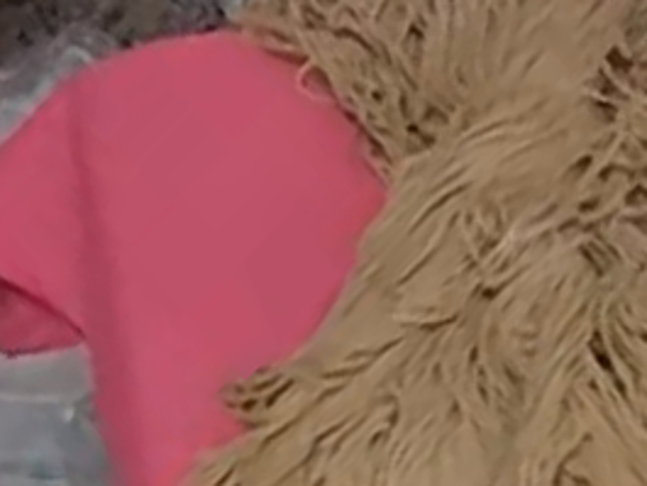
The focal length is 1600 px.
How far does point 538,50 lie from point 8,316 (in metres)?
0.341

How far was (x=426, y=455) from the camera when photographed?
0.459 meters

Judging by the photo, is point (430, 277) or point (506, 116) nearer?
point (430, 277)

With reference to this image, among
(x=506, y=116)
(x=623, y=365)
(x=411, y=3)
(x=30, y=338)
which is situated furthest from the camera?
(x=30, y=338)

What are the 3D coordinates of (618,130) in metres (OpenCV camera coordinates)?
(0.100, -0.038, 0.543)

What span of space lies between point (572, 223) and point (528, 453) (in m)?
0.083

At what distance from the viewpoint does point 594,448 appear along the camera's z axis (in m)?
0.441

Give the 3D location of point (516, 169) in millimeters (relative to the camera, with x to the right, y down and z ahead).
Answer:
(62, -23, 516)

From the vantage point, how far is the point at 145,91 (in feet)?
2.124

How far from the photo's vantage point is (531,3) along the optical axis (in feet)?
1.926

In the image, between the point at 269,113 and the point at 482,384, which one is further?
the point at 269,113

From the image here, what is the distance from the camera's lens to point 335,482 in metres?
0.462

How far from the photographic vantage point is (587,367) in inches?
17.69

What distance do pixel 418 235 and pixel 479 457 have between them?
0.264 feet

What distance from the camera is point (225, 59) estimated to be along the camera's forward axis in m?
0.659

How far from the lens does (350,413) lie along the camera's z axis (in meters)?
0.471

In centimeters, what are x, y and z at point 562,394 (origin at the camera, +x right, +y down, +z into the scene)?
(6.6, 4.2, 43.8)

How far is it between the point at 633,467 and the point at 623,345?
3.7 cm

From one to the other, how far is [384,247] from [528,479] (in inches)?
3.97

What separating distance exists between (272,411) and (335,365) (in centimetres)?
2.4

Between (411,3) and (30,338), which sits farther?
(30,338)

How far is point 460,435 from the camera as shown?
45.6 cm

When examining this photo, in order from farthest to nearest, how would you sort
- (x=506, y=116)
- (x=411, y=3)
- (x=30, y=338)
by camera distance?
(x=30, y=338), (x=411, y=3), (x=506, y=116)
